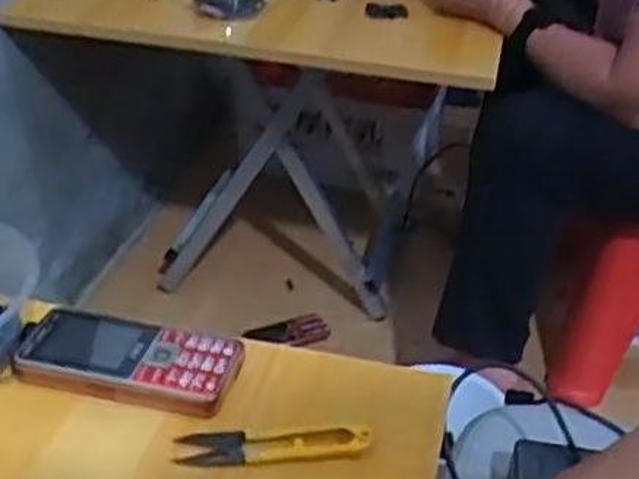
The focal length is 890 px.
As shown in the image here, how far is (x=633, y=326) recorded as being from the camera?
48.48 inches

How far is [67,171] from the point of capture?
4.505ft

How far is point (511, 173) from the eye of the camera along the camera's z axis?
1.038 m

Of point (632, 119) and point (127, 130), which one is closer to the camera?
point (632, 119)

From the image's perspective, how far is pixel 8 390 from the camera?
523 mm

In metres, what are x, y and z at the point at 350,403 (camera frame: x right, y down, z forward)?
(0.018, 0.095, 0.516)

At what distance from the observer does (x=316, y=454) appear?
488 mm

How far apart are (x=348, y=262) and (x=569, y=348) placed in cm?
36.5

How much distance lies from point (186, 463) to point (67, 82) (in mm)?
1007

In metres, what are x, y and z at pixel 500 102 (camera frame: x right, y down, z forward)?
(0.207, -0.156, 1.009)

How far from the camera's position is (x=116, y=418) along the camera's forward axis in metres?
0.511

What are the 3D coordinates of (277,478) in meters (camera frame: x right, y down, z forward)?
(-0.023, 0.128, 0.478)

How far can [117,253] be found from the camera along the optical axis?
1.585 m

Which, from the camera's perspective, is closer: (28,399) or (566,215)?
(28,399)

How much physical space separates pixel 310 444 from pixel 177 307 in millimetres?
1079

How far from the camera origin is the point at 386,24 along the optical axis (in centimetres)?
112.3

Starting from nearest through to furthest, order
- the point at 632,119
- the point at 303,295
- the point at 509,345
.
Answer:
the point at 632,119
the point at 509,345
the point at 303,295

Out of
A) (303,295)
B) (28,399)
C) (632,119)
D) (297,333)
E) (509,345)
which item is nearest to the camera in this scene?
(28,399)

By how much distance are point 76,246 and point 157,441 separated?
39.00 inches

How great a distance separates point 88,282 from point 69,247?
8.1 cm

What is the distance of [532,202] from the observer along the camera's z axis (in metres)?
1.061

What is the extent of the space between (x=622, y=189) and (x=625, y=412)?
16.73 inches
